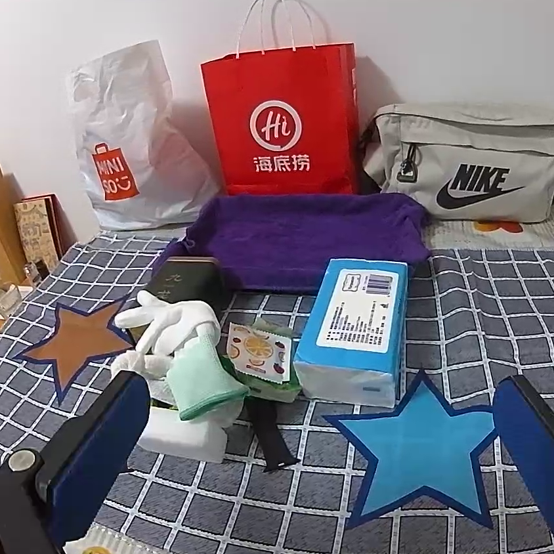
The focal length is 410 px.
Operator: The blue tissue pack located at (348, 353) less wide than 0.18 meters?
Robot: yes
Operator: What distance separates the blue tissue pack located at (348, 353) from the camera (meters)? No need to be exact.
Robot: It's about 0.35 meters away.
